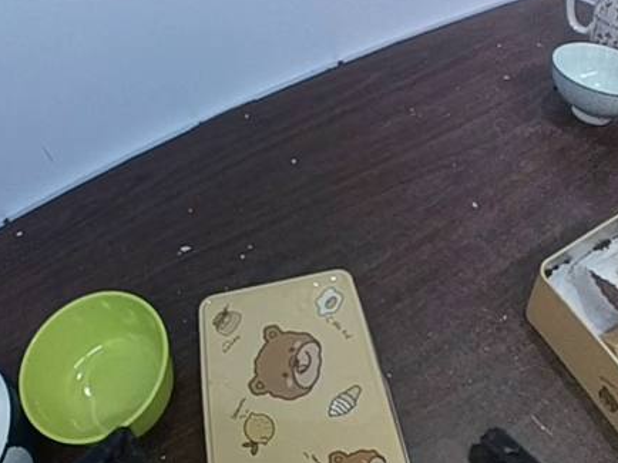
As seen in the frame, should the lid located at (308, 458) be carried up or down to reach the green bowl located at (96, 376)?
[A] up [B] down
[A]
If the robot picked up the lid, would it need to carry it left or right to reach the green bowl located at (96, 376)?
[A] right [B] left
[B]
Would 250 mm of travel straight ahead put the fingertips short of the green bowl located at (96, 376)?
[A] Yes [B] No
[B]
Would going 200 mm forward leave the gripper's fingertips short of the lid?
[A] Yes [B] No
[B]
